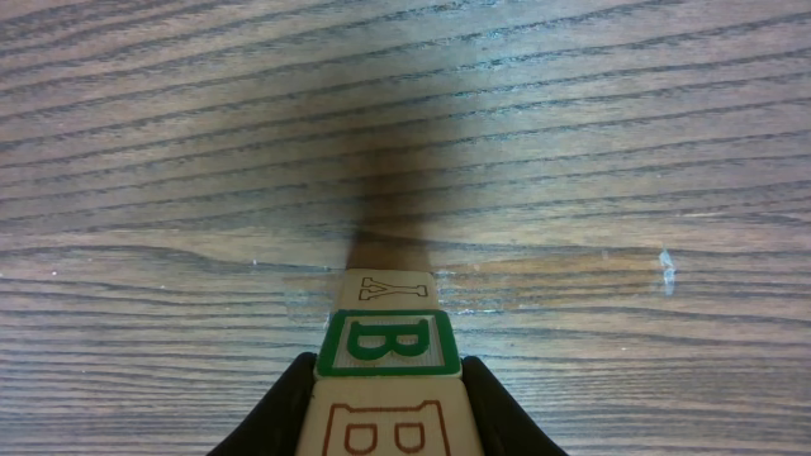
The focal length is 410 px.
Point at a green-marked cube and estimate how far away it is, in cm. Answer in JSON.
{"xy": [382, 342], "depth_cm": 9.0}
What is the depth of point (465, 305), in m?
0.141
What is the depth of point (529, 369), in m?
0.147
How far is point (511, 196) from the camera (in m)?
0.131
